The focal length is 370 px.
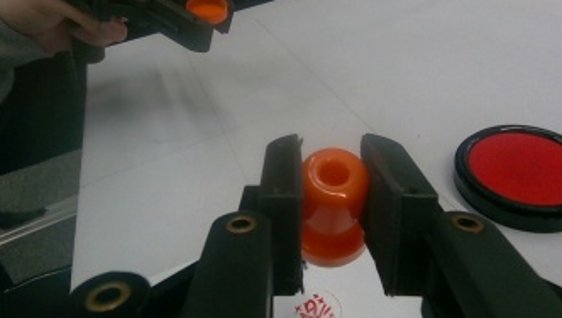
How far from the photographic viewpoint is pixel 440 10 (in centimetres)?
37.0

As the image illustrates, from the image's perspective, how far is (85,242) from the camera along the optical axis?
223 millimetres

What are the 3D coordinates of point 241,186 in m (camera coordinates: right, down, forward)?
(-0.025, 0.017, 0.234)

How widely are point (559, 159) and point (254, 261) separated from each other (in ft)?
0.653

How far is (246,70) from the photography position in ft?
1.146

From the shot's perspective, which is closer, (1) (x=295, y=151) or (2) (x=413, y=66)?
(1) (x=295, y=151)

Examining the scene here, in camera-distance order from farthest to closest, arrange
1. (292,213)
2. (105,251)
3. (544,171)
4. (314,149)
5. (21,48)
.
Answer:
(21,48), (314,149), (105,251), (544,171), (292,213)

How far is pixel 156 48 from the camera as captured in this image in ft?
1.390

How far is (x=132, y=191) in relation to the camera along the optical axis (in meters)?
0.250

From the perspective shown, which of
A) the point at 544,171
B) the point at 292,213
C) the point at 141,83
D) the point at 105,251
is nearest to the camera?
the point at 292,213

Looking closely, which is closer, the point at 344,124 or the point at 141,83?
the point at 344,124

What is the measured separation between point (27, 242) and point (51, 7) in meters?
1.156

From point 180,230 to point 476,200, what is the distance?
162mm

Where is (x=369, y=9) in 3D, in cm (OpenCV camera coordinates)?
(10.0, -16.9, 40.3)

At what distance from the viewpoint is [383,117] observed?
0.850ft

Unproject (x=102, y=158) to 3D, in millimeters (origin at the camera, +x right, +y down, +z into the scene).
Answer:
(-135, -1, 284)

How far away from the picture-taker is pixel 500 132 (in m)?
0.208

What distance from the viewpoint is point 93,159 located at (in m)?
0.285

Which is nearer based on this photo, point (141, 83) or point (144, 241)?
point (144, 241)

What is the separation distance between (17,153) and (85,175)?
3.932 ft

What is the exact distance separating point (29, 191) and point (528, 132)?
1.533 meters

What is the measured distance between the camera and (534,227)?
6.63 inches

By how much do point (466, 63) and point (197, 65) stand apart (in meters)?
0.252
